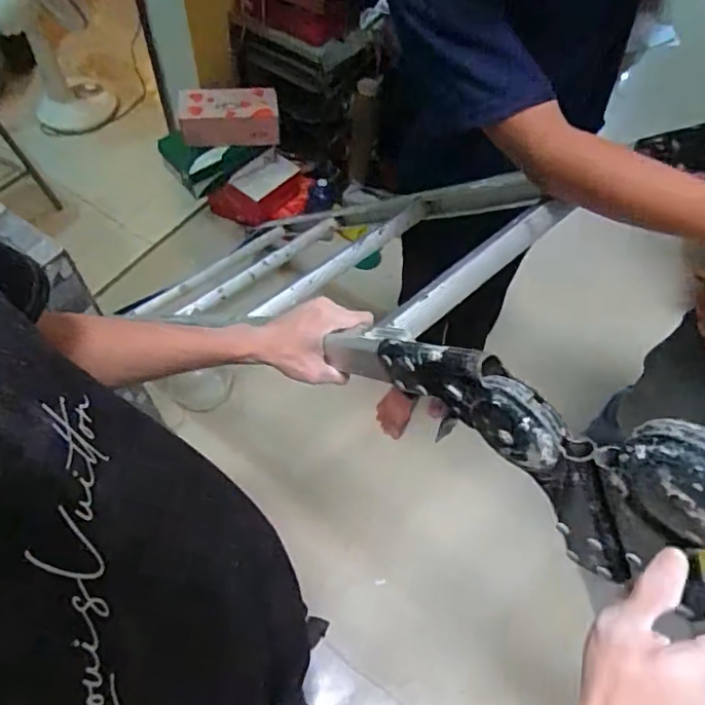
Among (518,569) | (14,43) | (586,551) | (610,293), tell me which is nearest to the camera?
(586,551)

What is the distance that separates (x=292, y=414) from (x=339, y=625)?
0.547 m

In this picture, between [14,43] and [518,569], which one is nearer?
[518,569]

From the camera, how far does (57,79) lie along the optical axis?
1934mm

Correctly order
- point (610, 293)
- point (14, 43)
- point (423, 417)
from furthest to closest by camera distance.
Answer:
point (14, 43) → point (423, 417) → point (610, 293)

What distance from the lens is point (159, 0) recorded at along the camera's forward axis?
1.545 metres

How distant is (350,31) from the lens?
143.5 centimetres

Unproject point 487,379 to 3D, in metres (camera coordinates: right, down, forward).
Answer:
(0.093, 0.019, 0.402)

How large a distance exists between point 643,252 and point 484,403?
2.916ft

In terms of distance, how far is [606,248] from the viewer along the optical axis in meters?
1.149

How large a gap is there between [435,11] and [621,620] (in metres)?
1.270

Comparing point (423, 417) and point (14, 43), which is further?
point (14, 43)

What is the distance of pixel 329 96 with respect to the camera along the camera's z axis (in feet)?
5.331

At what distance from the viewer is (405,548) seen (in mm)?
1457

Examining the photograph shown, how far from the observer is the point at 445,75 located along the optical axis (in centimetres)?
139.6

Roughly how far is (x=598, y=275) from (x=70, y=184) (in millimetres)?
1591

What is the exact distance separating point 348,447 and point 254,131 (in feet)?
2.996

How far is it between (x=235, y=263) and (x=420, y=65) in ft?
2.176

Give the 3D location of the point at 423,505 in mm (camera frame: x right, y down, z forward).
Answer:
(183, 392, 1497)

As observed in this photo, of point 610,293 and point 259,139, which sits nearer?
point 610,293

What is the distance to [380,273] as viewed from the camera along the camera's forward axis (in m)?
1.811

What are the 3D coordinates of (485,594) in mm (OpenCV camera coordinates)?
(311, 565, 1360)

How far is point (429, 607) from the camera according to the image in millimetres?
1375
